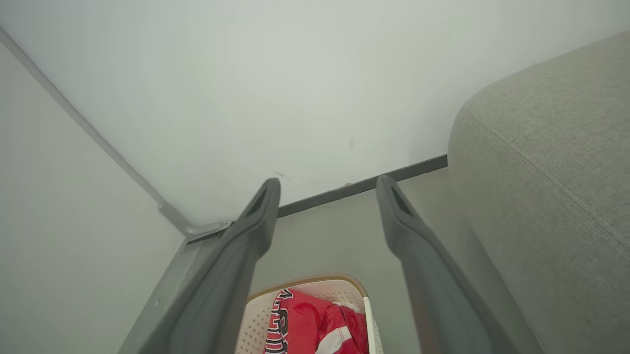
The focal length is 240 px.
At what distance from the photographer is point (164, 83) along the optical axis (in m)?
0.690

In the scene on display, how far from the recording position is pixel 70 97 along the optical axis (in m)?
0.736

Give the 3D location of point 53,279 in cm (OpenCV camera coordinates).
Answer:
(-66.7, 21.1, 58.2)

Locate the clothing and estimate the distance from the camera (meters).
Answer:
[315,325], 0.462 meters

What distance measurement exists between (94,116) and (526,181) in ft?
3.674

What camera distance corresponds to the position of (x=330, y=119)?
2.365 ft

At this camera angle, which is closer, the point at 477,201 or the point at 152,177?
the point at 477,201

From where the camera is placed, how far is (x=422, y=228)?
0.084m

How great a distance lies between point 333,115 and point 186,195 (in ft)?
2.133

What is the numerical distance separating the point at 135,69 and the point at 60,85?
29.0cm

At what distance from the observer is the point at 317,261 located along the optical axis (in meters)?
0.741

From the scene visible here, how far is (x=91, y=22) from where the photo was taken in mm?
595

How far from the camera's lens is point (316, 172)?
2.765 ft

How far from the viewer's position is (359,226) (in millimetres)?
777

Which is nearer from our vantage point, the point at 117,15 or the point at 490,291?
the point at 490,291

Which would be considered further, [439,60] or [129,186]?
[129,186]

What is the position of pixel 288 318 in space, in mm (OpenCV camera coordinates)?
(-55, 243, 481)

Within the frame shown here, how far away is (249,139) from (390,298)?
0.613 m
